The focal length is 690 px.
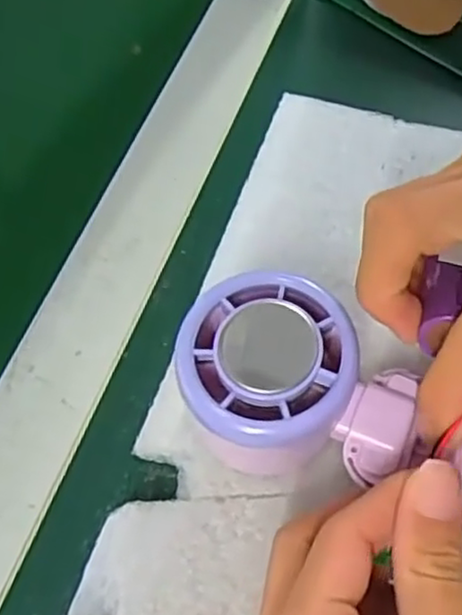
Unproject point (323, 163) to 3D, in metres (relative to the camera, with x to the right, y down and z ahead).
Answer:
(0.043, -0.065, 0.302)

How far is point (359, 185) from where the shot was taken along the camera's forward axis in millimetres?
297

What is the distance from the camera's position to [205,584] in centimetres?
23.6

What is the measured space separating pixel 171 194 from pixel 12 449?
0.12 m

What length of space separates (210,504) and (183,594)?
0.03 metres

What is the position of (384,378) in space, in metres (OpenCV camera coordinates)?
(0.054, 0.024, 0.231)

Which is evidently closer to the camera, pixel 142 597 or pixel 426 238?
pixel 426 238

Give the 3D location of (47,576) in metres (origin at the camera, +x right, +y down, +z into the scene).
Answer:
(-0.060, 0.092, 0.257)

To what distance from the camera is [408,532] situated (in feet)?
0.59

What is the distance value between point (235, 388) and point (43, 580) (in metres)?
0.11

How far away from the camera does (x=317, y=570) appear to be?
180mm

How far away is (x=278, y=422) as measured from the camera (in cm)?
20.4

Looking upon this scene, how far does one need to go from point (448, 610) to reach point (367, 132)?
209mm

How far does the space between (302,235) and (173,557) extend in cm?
13.3

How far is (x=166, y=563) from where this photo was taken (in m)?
0.24

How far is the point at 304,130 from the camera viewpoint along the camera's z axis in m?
0.31

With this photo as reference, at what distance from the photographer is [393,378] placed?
22.9 centimetres

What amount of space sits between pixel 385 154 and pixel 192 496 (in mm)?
166

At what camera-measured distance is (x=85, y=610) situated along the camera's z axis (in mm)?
243
